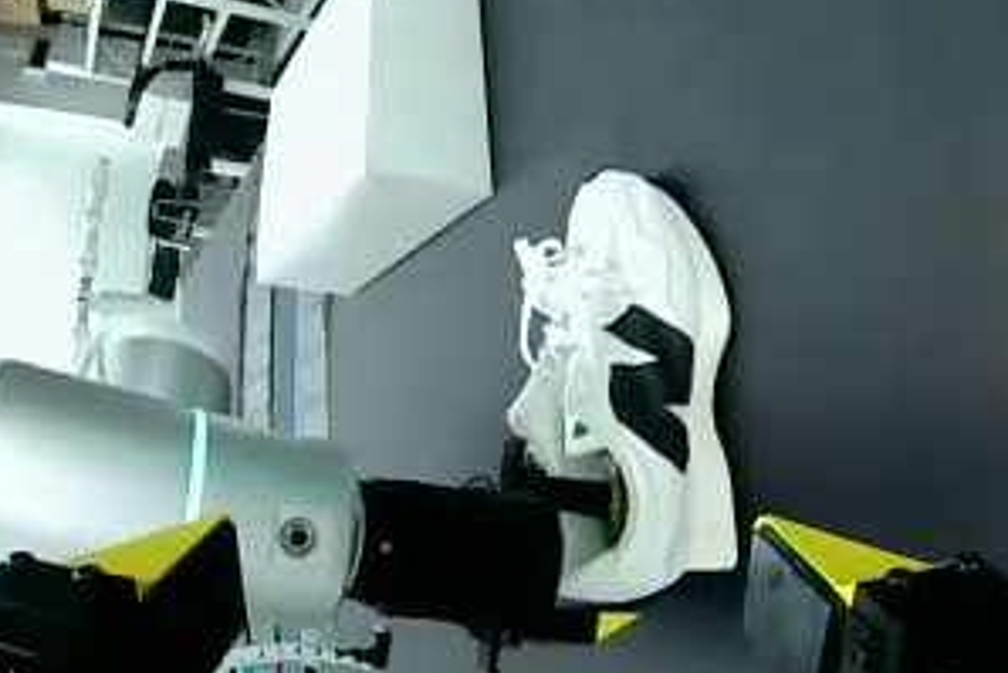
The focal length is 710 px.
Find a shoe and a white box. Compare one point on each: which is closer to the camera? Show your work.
Shoe: pixel (630, 299), depth ~ 45.4 cm
White box: pixel (373, 130), depth ~ 64.7 cm
Comparison: 45.4 < 64.7
Closer to the camera: shoe
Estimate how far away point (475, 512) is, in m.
0.333
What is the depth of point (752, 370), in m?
0.422
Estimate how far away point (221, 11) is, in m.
3.996
